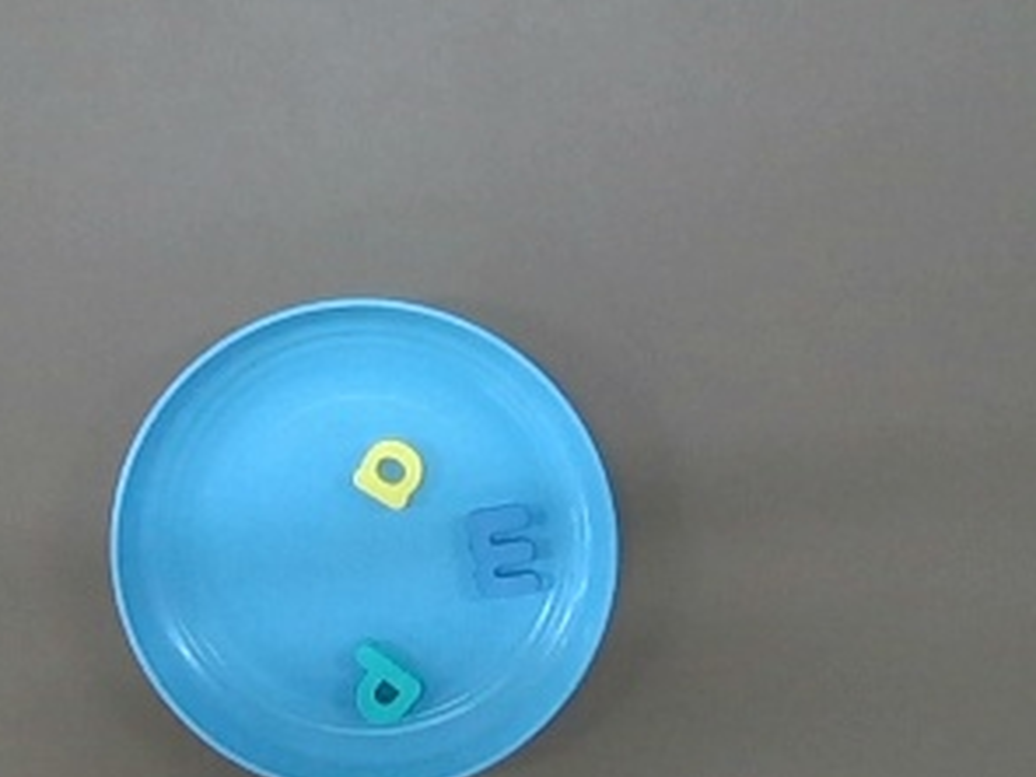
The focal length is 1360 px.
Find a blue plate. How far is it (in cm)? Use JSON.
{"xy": [362, 523], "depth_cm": 54.7}
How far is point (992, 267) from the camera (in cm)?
54.0
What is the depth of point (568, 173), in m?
0.542
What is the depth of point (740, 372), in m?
0.545
